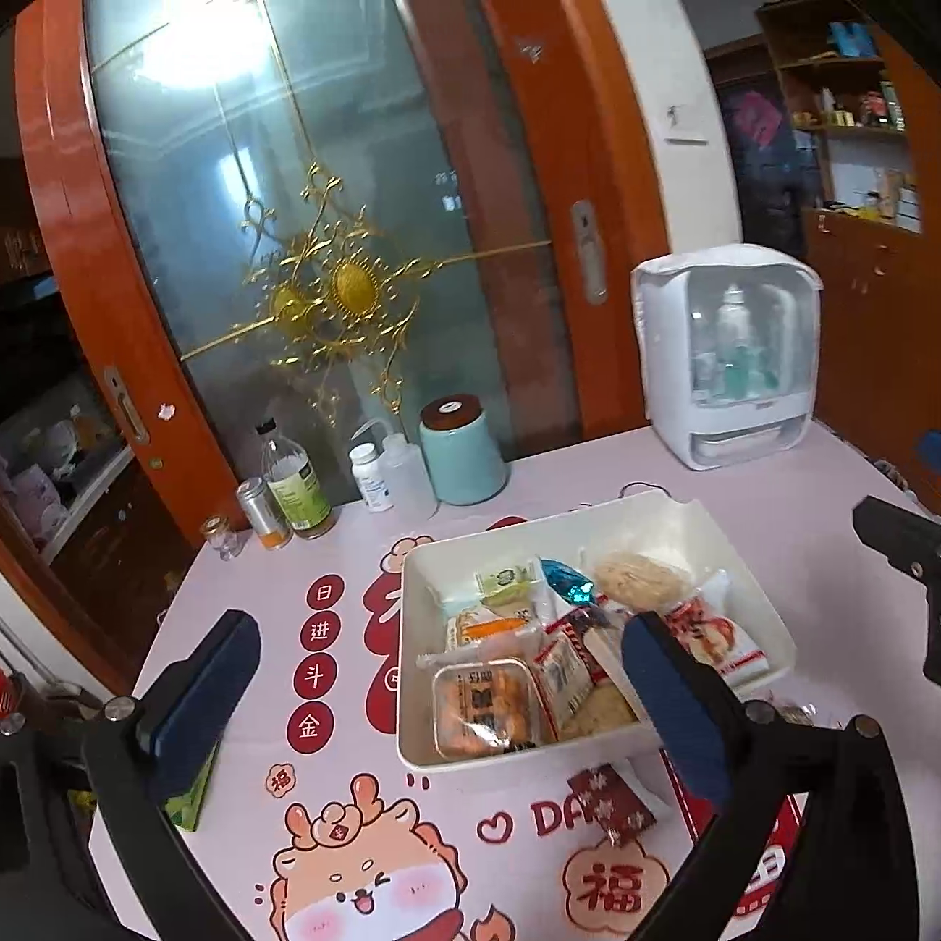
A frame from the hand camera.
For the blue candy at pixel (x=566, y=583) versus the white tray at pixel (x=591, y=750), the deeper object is the blue candy.
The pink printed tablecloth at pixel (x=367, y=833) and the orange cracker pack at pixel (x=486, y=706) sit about 16.3 centimetres from each other.
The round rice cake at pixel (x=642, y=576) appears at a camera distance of 39.9 centimetres.
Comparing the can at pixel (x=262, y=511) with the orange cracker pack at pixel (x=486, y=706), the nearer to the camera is the orange cracker pack.
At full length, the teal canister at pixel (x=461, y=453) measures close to 15.9 centimetres.
